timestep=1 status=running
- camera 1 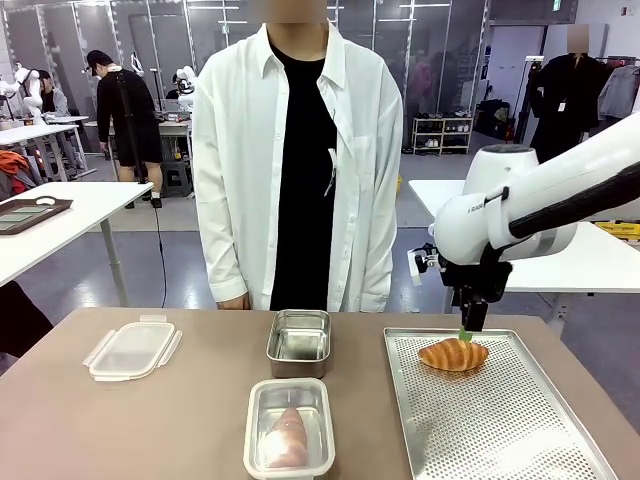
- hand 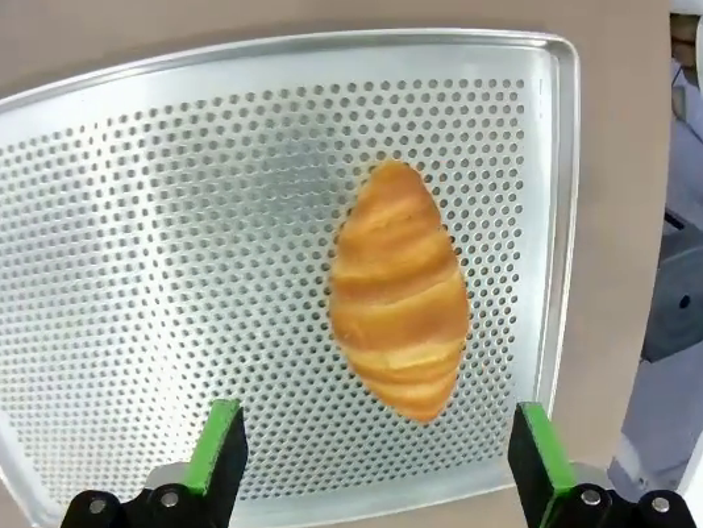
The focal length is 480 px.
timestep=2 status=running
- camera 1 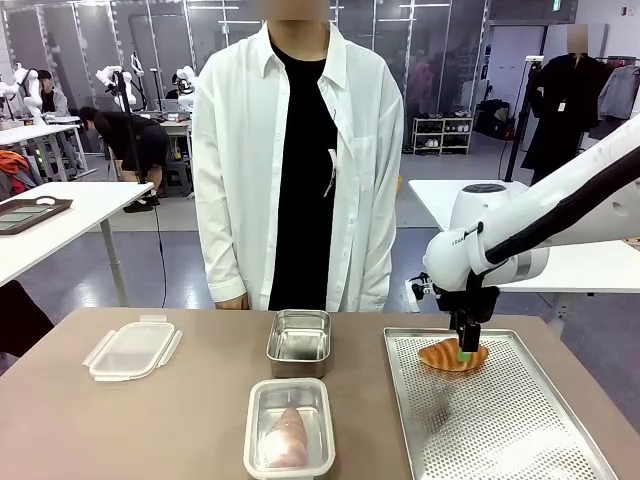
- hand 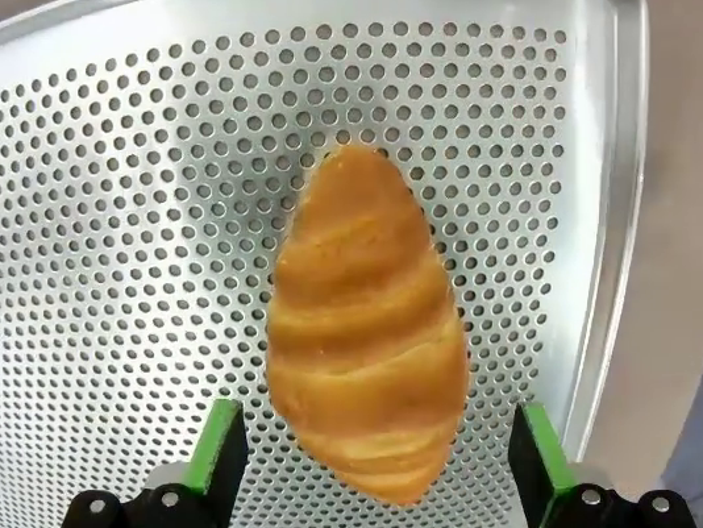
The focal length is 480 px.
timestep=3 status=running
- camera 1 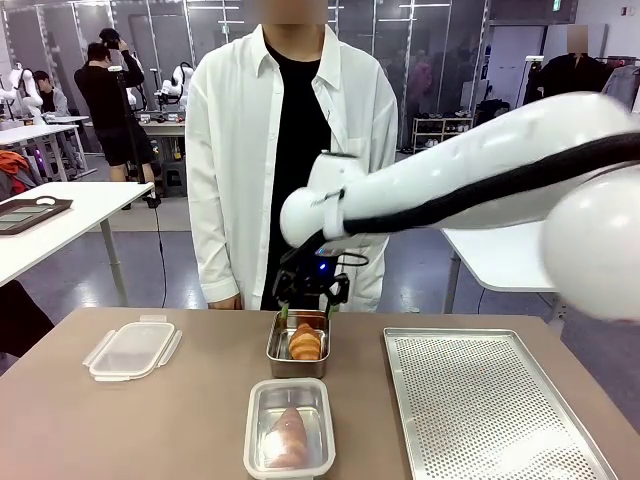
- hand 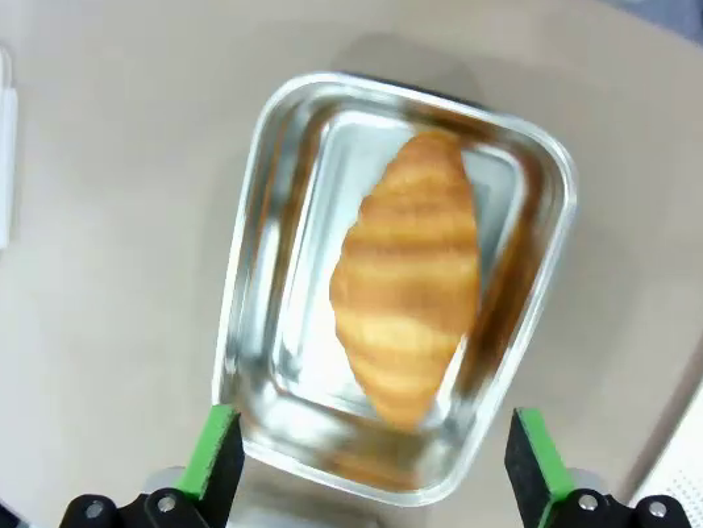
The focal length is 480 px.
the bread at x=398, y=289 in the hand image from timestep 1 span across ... 6.7 centimetres
